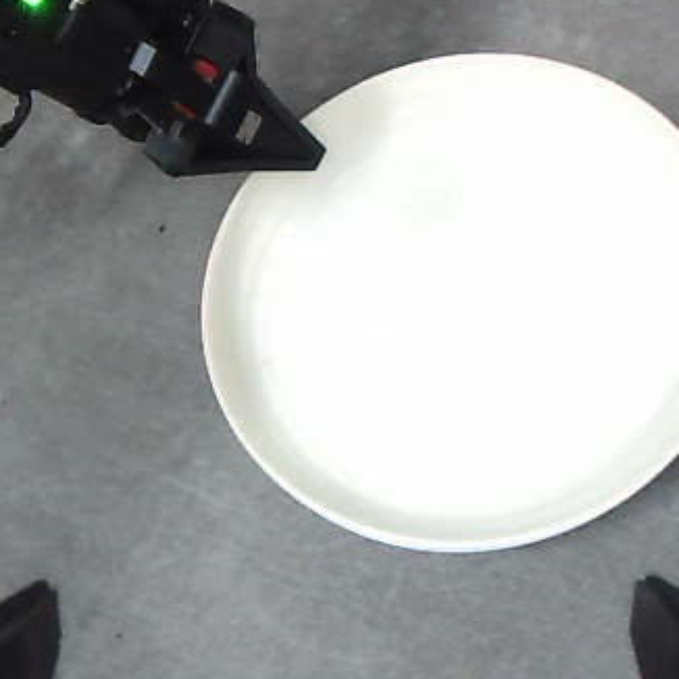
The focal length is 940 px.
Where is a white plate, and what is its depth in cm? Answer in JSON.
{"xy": [475, 323], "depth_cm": 38.9}
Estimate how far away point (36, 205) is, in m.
0.471
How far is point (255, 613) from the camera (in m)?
0.367
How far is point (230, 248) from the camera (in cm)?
41.4
